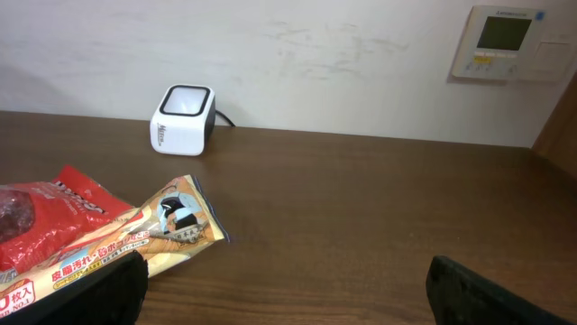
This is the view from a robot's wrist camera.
### Suppose a radar at the camera lens pinged once. Would the echo off the red snack packet at 50,211 arrive before the echo off the white barcode scanner? Format: JSON
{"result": "yes"}

### Which is nearer the right edge of the frame, the white barcode scanner or the red snack packet at 50,211? Format: JSON
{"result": "the white barcode scanner"}

### Turn the picture a quarter turn counterclockwise: would the red snack packet at 50,211 be below or above the white barcode scanner? Format: JSON
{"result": "below"}

### Applying a synthetic depth-of-field filter focused right near the lens, which would lose more detail, the white barcode scanner or the red snack packet at 50,211? Format: JSON
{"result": "the white barcode scanner"}

